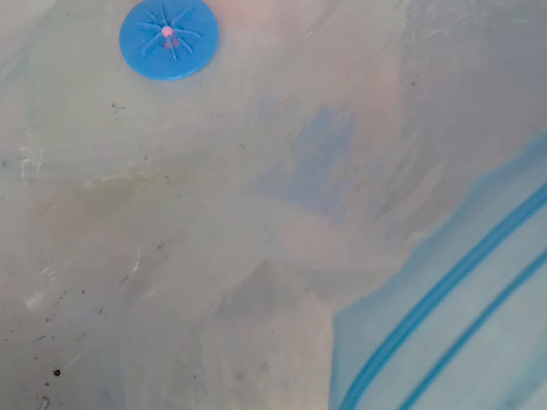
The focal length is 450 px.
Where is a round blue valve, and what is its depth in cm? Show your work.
Pixel: (169, 27)
Edge pixels: (120, 48), (217, 24)
Size in the image = sqrt((217 - 120)^2 + (48 - 24)^2) = 100 px
Real size: about 5.4 cm
Distance = focal length * real size / size in the image = 450 * 5.4 / 100 = 24.3 cm
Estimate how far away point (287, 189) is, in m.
0.232
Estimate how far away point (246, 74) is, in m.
0.249
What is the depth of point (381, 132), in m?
0.242
